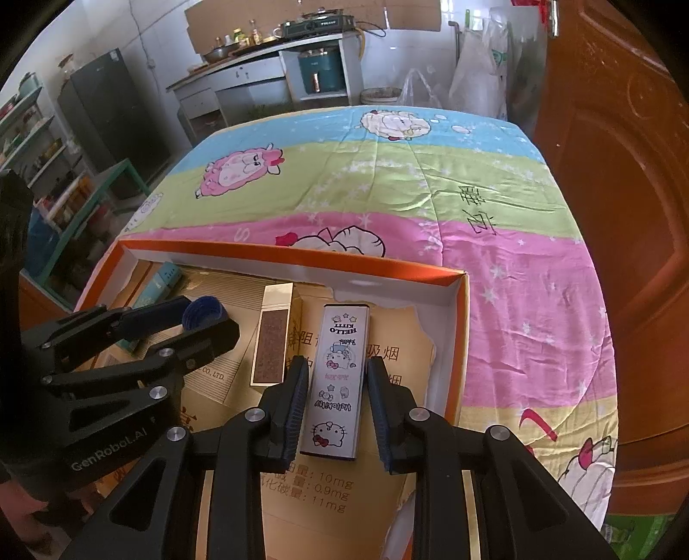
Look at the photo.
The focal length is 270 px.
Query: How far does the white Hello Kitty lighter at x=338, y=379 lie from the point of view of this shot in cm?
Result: From the viewpoint of this photo, the white Hello Kitty lighter at x=338, y=379 is 11.6 centimetres away.
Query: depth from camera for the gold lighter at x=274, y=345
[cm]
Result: The depth at the gold lighter at x=274, y=345 is 12.6 centimetres.
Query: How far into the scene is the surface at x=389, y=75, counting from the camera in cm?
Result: Relative to the camera, the surface at x=389, y=75 sits at a depth of 124.9 centimetres.
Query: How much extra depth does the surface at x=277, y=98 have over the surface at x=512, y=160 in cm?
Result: Depth-wise, the surface at x=277, y=98 exceeds the surface at x=512, y=160 by 117.9 centimetres.
